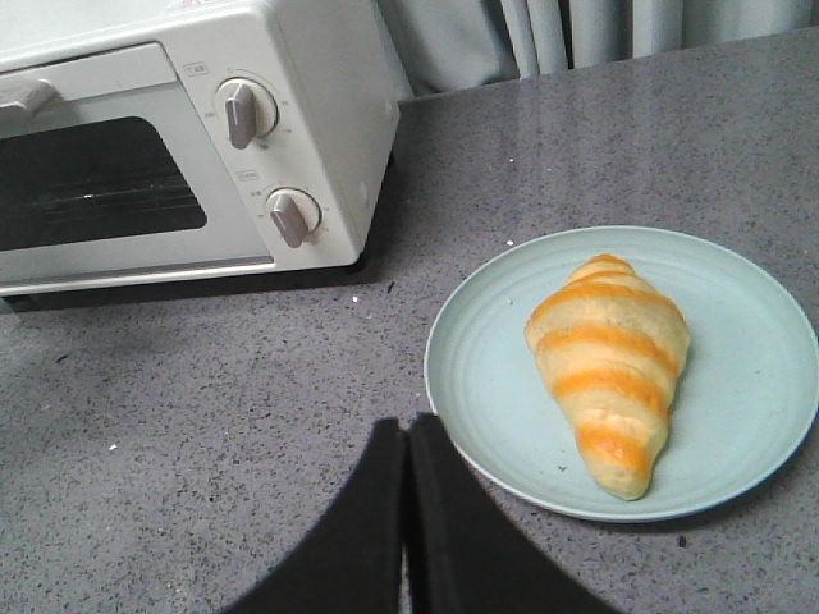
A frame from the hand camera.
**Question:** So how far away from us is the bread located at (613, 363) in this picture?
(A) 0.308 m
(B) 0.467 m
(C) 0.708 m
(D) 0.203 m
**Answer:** A

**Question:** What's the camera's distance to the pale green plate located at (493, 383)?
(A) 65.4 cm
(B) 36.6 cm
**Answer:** B

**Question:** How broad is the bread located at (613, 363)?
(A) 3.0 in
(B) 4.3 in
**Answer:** A

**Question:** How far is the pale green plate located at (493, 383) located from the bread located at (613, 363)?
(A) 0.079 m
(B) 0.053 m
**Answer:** A

